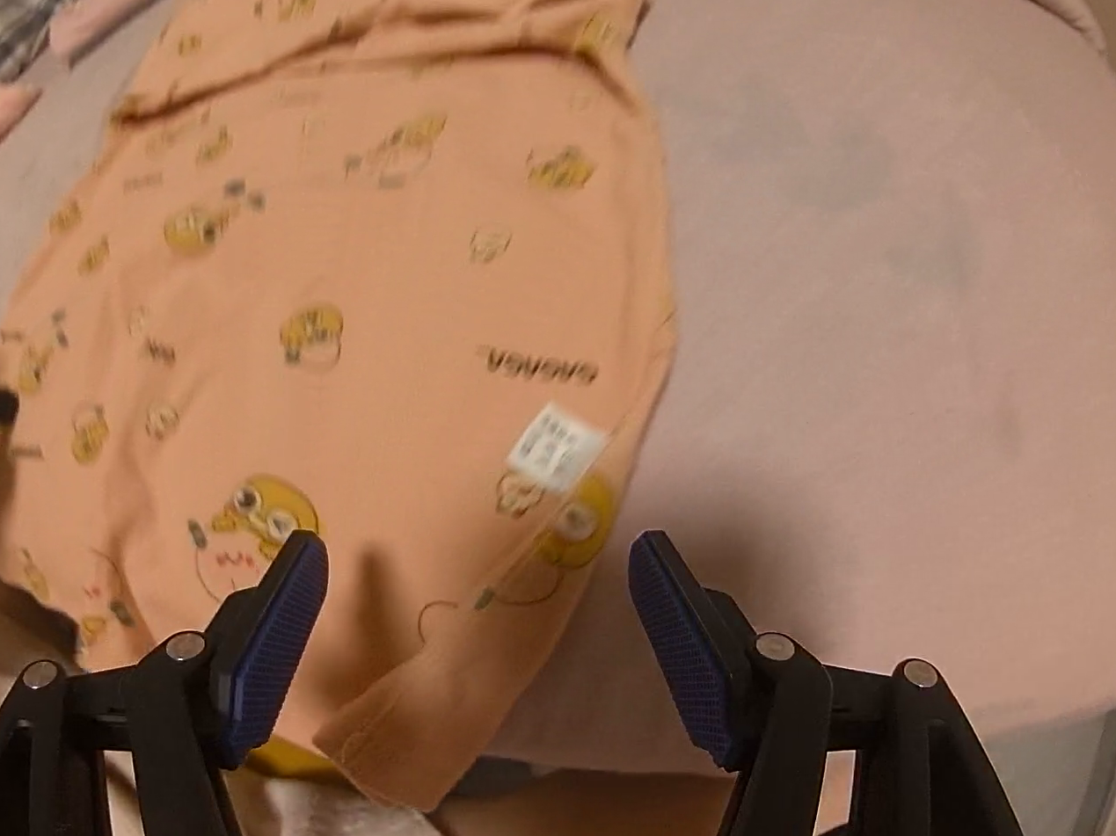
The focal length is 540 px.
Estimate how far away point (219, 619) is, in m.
0.079
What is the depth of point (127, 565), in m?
0.140
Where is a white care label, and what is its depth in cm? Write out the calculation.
Position in the image: (557, 452)
Opposite edges: (533, 484), (577, 418)
Size in the image = sqrt((577 - 533)^2 + (484 - 418)^2) = 79 px
Actual size ≈ 2.0 cm
Distance from the camera = focal length * actual size / size in the image = 540 * 2.0 / 79 = 13.7 cm
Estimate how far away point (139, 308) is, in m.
0.184
